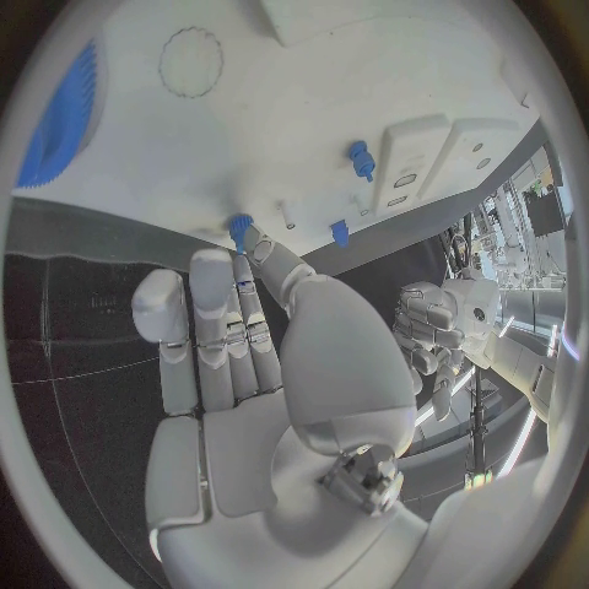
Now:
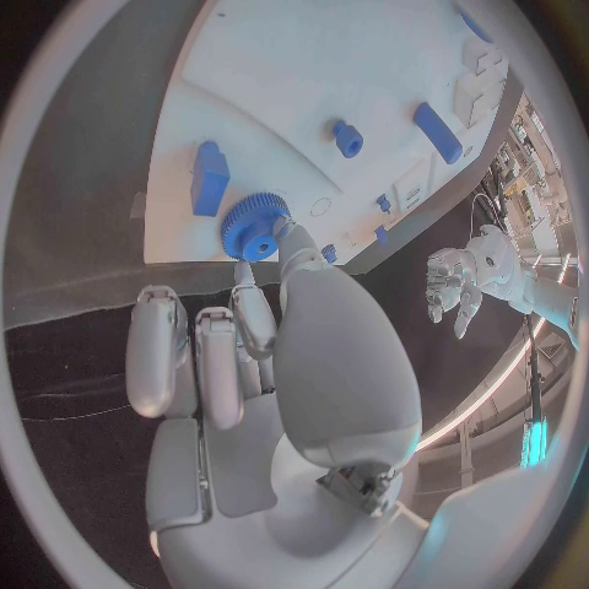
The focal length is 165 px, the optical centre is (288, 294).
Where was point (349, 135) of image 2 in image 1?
moved
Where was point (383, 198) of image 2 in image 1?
[363, 148]
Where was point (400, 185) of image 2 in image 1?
[399, 139]
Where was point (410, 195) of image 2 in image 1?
[401, 180]
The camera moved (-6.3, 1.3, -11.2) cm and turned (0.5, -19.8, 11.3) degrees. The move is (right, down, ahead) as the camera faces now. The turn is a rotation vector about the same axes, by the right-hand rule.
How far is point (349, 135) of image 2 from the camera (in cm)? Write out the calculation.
Match in image 1: it moved, so can't triangulate
Depth ~ 6.6 cm
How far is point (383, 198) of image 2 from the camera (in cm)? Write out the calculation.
Match in image 1: (363, 148)
Lens distortion: too large to triangulate
Depth ~ 17.9 cm
